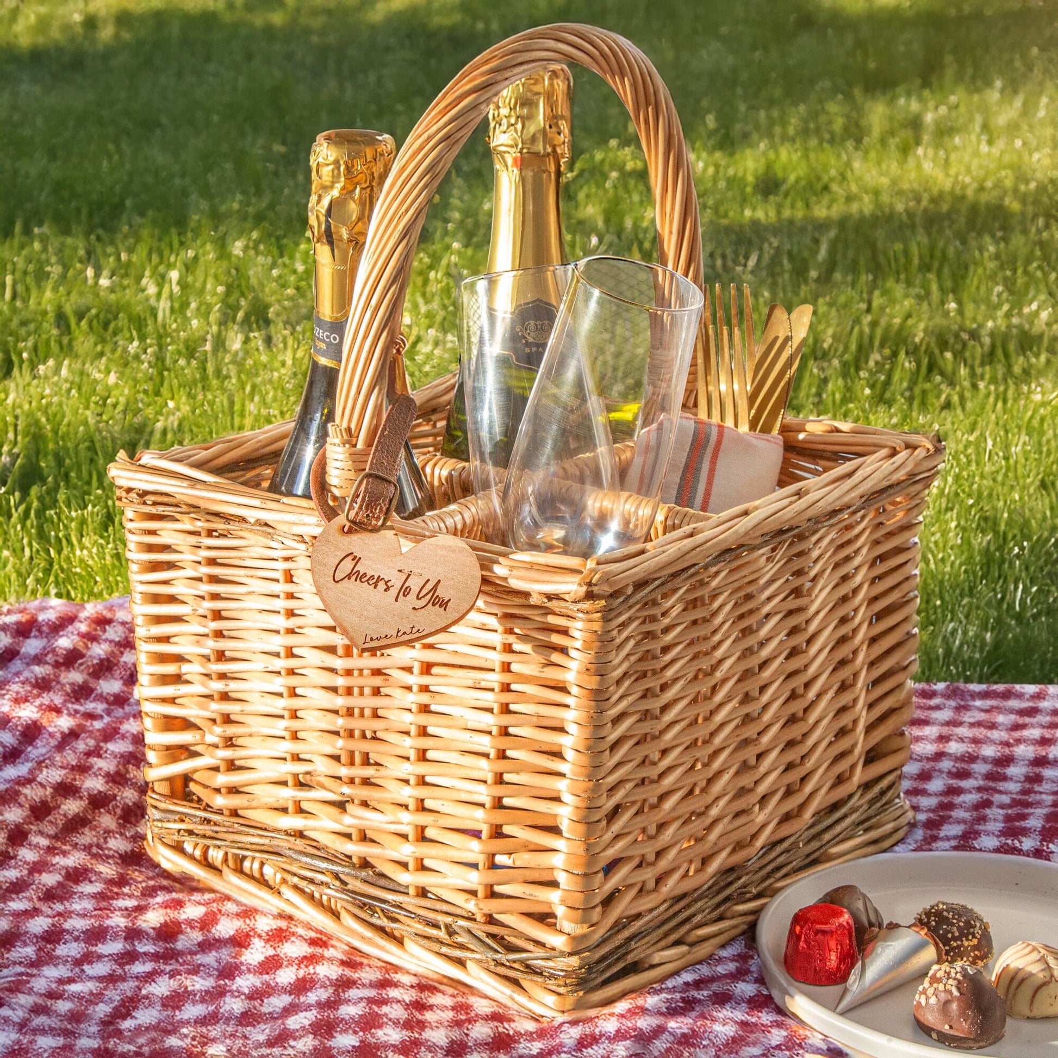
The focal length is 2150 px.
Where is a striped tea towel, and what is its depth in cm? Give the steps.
Pixel: (708, 466)
Opposite edges: (632, 464), (780, 466)
Size in pixels = √((780 − 632)² + (466 − 464)²) = 148 px
Actual size ≈ 7.0 cm
Depth = focal length × actual size ÷ size in pixels = 2150 × 7.0 ÷ 148 = 101.7 cm
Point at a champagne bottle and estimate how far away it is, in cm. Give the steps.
Pixel: (524, 231)
Opposite edges: (502, 462), (546, 69)
Size in pixels = √((546 − 502)² + (462 − 69)²) = 395 px
Actual size ≈ 18.2 cm
Depth = focal length × actual size ÷ size in pixels = 2150 × 18.2 ÷ 395 = 99.1 cm
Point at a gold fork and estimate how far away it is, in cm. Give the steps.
Pixel: (749, 363)
Opposite edges: (739, 429), (748, 286)
Size in pixels = √((748 − 739)² + (429 − 286)²) = 143 px
Actual size ≈ 7.0 cm
Depth = focal length × actual size ÷ size in pixels = 2150 × 7.0 ÷ 143 = 105.2 cm
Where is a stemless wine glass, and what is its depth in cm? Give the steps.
Pixel: (602, 410)
Opposite edges: (560, 549), (646, 266)
Size in pixels = √((646 − 560)² + (549 − 266)²) = 296 px
Actual size ≈ 12.5 cm
Depth = focal length × actual size ÷ size in pixels = 2150 × 12.5 ÷ 296 = 90.8 cm
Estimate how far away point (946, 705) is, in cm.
121.6
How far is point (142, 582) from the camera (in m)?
0.952
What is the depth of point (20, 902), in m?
0.978
